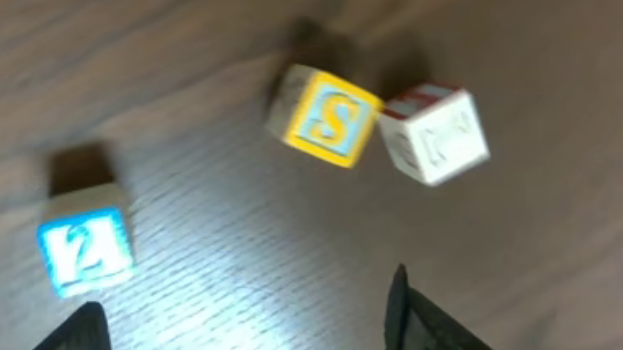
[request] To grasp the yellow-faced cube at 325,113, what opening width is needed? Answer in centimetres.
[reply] 4 centimetres.
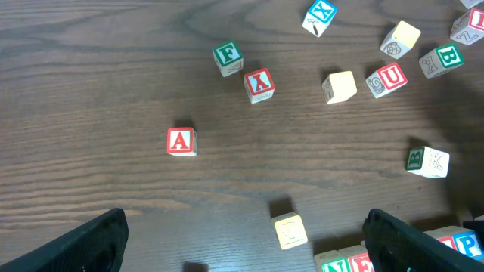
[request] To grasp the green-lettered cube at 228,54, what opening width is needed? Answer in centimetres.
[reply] 3 centimetres.
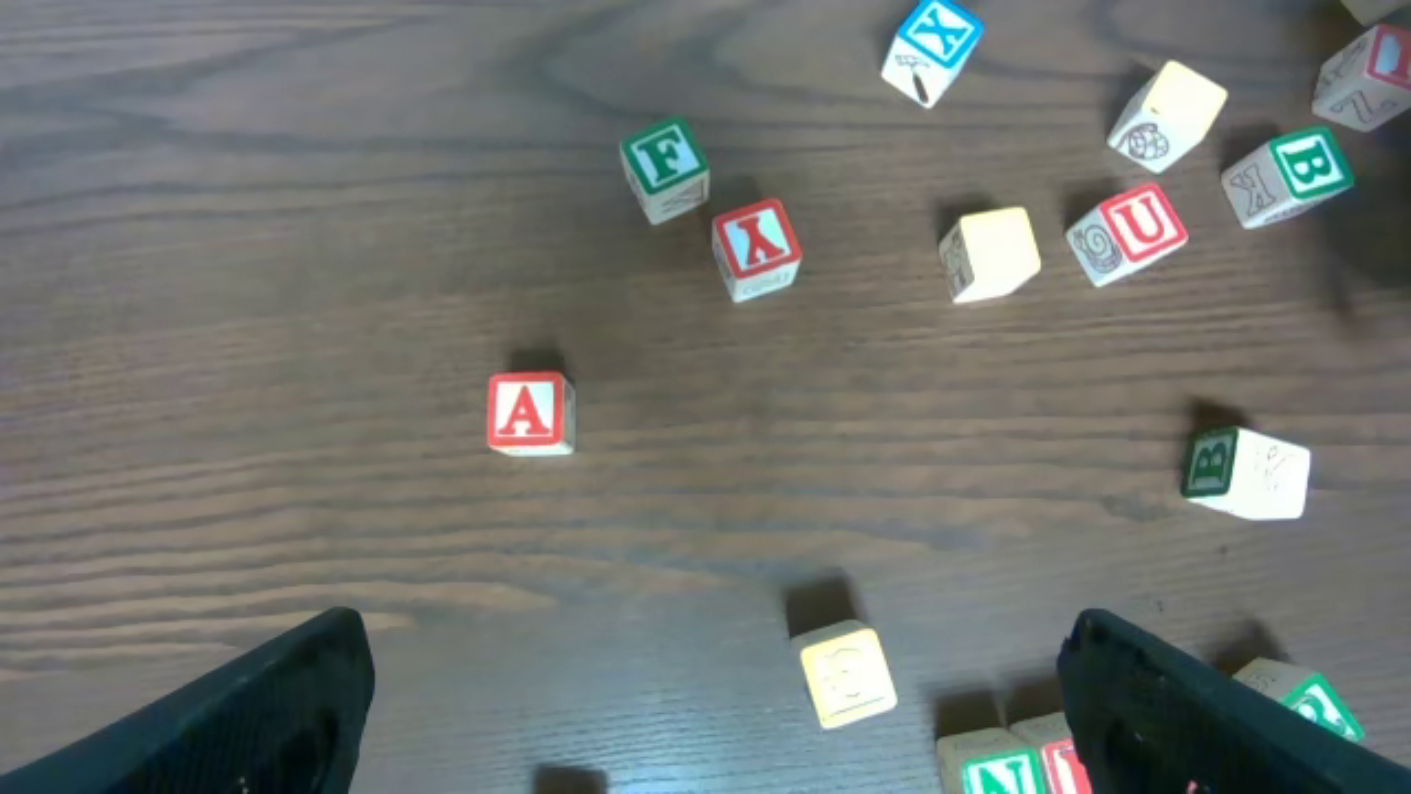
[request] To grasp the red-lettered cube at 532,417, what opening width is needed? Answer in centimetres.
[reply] 3 centimetres.
